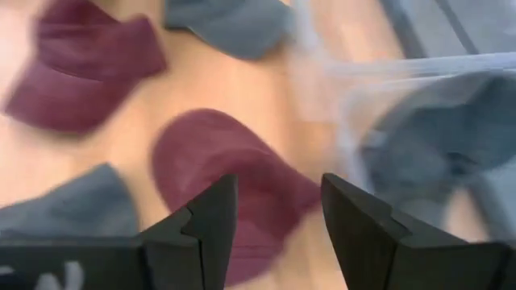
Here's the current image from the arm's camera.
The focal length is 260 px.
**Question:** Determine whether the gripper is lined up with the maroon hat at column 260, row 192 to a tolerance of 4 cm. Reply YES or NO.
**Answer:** NO

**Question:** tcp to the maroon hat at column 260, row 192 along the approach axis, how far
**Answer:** 17 cm

